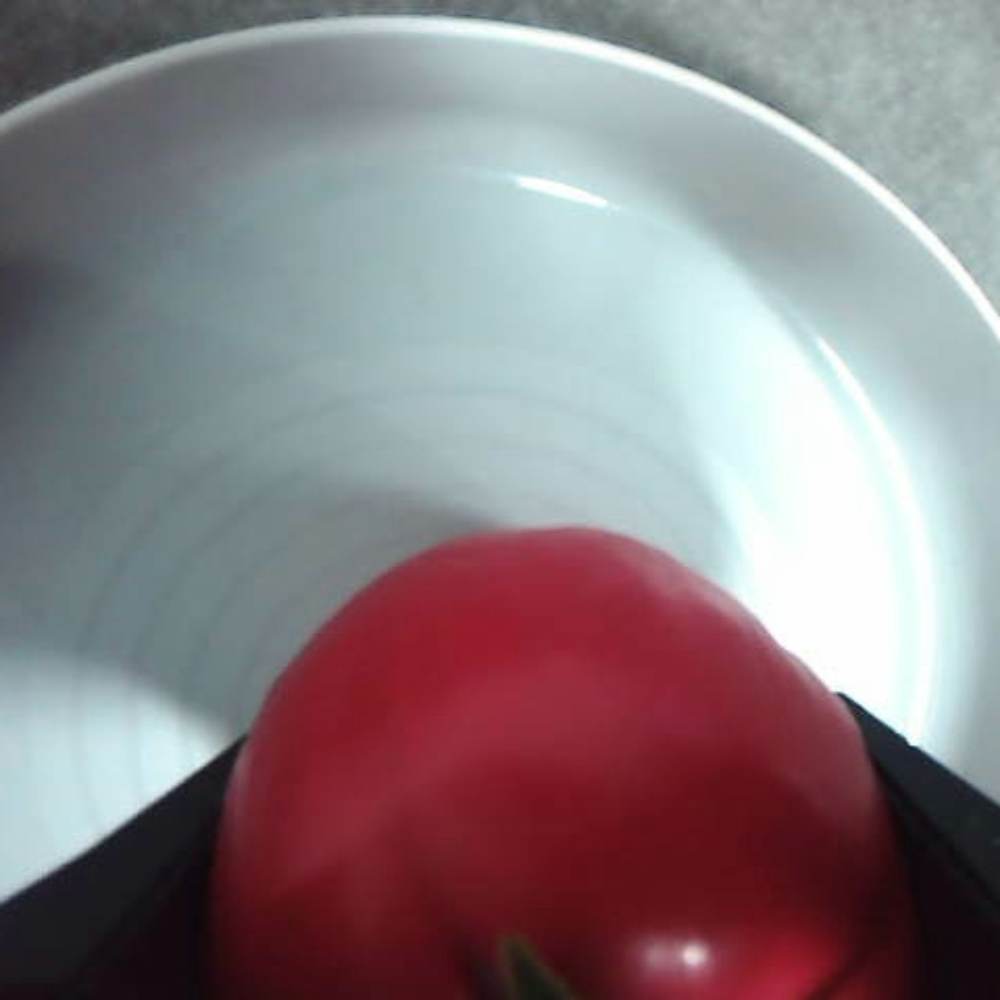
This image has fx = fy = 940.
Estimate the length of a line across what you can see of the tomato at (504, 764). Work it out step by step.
Physical span ≈ 6.1 cm
Opposite edges: (238, 764), (869, 764)
Apparent span = 869 − 238 = 631 px
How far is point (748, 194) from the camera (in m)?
0.111
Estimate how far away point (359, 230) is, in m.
0.112
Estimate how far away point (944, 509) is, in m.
0.134
